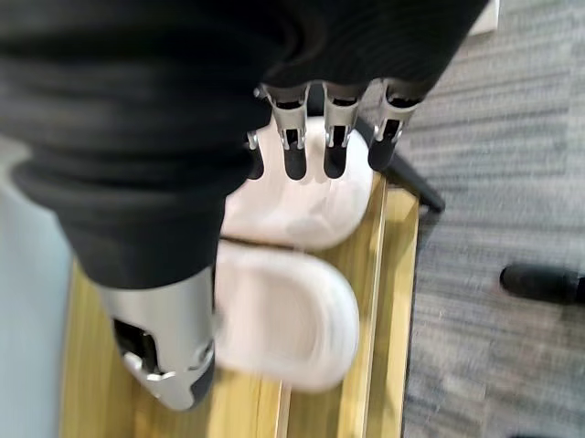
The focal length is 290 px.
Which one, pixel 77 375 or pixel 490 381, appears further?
pixel 490 381

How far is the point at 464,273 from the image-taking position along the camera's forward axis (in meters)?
0.537

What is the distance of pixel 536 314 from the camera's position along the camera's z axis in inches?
18.80

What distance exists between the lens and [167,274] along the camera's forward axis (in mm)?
63

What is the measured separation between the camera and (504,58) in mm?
520

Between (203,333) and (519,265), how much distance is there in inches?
23.59

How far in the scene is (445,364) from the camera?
0.543 m

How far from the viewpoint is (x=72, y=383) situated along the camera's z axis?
266mm

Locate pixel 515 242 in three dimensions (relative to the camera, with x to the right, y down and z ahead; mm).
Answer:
(414, 15, 500)

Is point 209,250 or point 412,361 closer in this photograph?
point 209,250

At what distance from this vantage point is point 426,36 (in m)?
0.062

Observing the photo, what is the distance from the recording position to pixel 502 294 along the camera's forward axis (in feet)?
1.655

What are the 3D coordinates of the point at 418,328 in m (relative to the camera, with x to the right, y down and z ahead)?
(0.279, 0.191, 0.573)

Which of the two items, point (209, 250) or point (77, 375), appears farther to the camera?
point (77, 375)

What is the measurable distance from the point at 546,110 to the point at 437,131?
0.168 m

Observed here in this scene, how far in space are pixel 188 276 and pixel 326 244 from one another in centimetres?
14.2

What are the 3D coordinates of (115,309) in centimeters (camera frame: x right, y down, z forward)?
(-3.8, 1.8, 6.7)

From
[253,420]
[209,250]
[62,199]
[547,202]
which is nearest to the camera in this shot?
[62,199]

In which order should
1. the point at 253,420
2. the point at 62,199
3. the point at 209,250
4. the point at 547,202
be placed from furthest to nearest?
the point at 547,202 → the point at 253,420 → the point at 209,250 → the point at 62,199

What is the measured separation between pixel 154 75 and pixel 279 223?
6.81 inches

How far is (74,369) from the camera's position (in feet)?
0.871

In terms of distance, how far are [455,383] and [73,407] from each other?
597mm

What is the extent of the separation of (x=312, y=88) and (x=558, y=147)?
1.786ft
